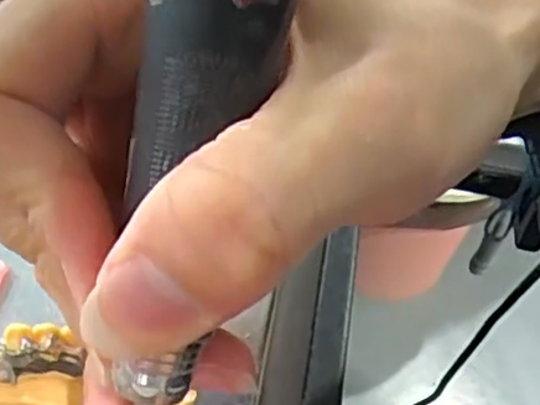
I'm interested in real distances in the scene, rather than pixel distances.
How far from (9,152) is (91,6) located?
0.028 m

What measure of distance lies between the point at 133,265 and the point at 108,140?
0.155 ft

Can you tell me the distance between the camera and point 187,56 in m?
0.107

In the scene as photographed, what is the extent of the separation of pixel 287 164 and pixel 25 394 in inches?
3.53

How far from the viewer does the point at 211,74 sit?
0.107m

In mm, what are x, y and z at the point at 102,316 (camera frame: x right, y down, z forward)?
(-25, 17, 108)

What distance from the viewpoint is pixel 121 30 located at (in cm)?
12.1

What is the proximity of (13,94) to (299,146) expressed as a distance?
0.047m

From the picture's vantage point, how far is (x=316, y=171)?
0.336ft

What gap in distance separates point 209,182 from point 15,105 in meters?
0.038

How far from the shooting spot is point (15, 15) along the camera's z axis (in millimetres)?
114

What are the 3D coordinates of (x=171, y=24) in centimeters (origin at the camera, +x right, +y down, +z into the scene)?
(-1.5, -2.6, 10.7)

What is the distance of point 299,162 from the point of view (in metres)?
0.102

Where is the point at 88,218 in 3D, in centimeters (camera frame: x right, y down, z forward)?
(-2.9, 0.3, 11.4)

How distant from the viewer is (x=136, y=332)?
0.353ft

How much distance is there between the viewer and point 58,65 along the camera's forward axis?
0.117 metres

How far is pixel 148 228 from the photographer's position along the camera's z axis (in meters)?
0.104
